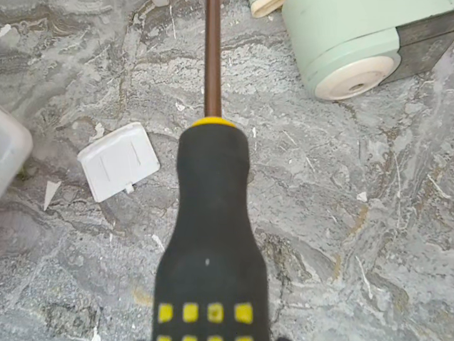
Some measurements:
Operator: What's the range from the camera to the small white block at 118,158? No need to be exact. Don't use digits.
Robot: twenty-eight centimetres
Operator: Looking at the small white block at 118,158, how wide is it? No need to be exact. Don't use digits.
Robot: five centimetres
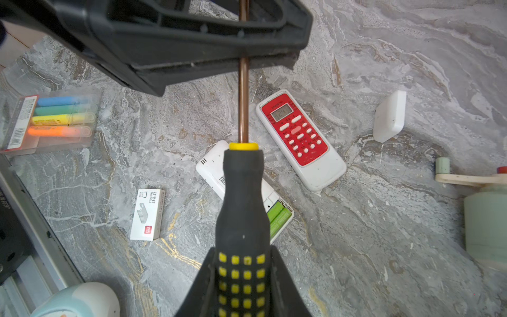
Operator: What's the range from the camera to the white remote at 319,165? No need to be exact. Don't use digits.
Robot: twenty-two centimetres
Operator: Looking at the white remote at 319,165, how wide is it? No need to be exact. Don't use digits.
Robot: five centimetres
